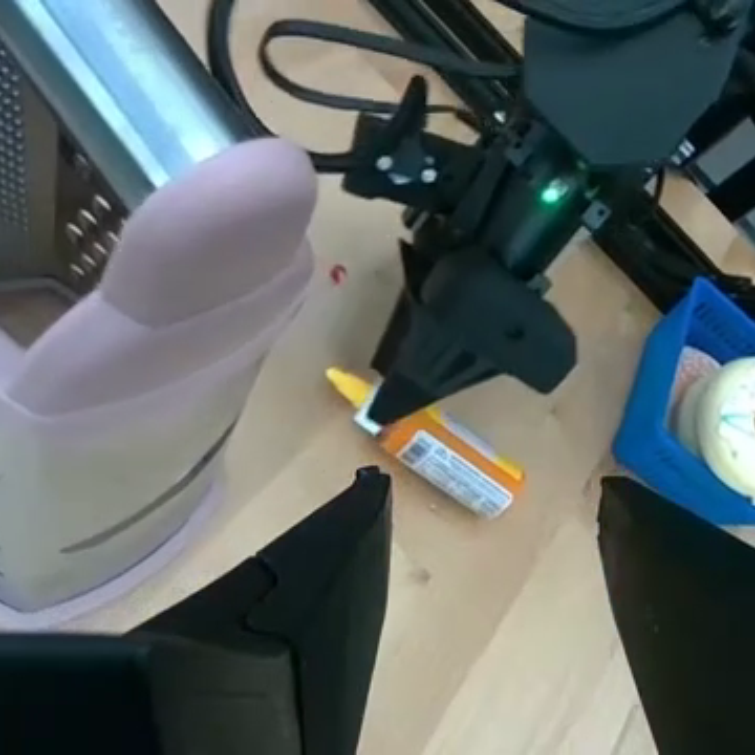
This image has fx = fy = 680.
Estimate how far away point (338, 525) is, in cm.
8.4
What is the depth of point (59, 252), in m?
0.295
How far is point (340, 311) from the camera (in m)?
0.402
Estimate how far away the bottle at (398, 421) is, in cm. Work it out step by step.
Physical span ≈ 12.1 cm
Opposite edges: (328, 373), (513, 500)
Span in pixels = √((513 - 328)² + (500 - 373)²) = 224 px
Distance from the camera = focal length · physical span / span in pixels = 680 · 12.1 / 224 = 36.7 cm
